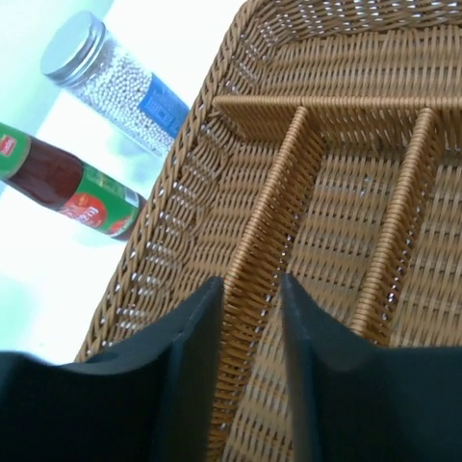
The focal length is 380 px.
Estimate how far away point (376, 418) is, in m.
0.032
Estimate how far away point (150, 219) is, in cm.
29.5
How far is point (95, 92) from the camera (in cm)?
28.7
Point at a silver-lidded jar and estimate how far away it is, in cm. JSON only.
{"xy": [86, 62], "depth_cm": 27.0}
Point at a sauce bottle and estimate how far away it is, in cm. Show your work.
Pixel: (38, 168)
Endpoints: (28, 197), (53, 147)
Span in the image = √((53 − 28)² + (197 − 147)²) = 56 px
Physical span ≈ 4.6 cm
Distance from the camera = focal length × physical span ÷ span in the image = 380 × 4.6 ÷ 56 = 31.2 cm
